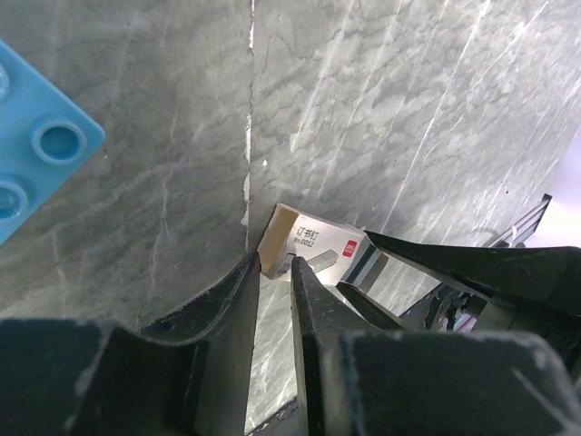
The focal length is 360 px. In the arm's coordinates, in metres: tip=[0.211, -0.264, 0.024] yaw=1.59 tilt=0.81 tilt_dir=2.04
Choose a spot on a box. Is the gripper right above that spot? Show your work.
Box: pixel (312, 245)
Spot straight below the gripper: (273, 261)
Offset right in the image: about 0.020 m
Offset up in the image: about 0.000 m
Image right, in the arm's axes = (cos(yaw), sin(yaw)) = (cos(1.59), sin(1.59)) = (-0.019, 1.000)
Image up, in the arm's axes = (-sin(yaw), cos(yaw)) = (-1.000, -0.019)
Move = offset right * image right + offset up * image up = 0.020 * (-0.019, 1.000) + 0.000 * (-1.000, -0.019) = (0.000, 0.020) m
New position = tip + move = (0.211, -0.264) + (0.000, 0.020) = (0.211, -0.244) m
Length of the move = sqrt(0.000^2 + 0.020^2) = 0.02000 m
Lined up (within 0.02 m)? 0.02000 >= 0.02, so no
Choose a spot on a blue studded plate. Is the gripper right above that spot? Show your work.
Blue studded plate: pixel (37, 154)
Spot straight below the gripper: (273, 261)
Offset right in the image: about -0.068 m
Offset up in the image: about 0.069 m
Image right, in the arm's axes = (cos(yaw), sin(yaw)) = (cos(1.59), sin(1.59)) = (-0.019, 1.000)
Image up, in the arm's axes = (-sin(yaw), cos(yaw)) = (-1.000, -0.019)
Move = offset right * image right + offset up * image up = -0.068 * (-0.019, 1.000) + 0.069 * (-1.000, -0.019) = (-0.068, -0.069) m
New position = tip + move = (0.211, -0.264) + (-0.068, -0.069) = (0.143, -0.333) m
Length of the move = sqrt((-0.068)^2 + (-0.069)^2) = 0.097 m
Lined up (within 0.02 m)? 0.097 >= 0.02, so no
